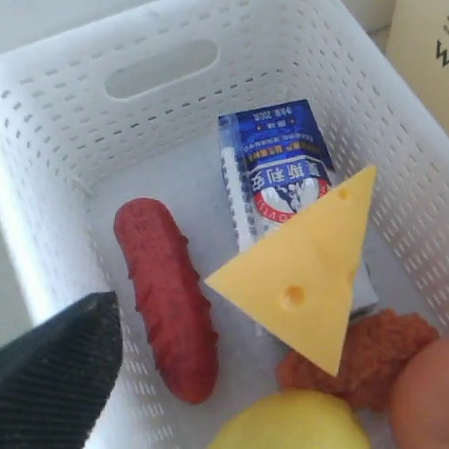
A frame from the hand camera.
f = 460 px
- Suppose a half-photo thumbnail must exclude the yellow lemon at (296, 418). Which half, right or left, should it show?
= left
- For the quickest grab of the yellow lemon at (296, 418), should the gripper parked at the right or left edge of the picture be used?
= right
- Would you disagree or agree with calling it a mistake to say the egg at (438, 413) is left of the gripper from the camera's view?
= agree
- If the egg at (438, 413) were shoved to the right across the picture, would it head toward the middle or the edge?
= the edge
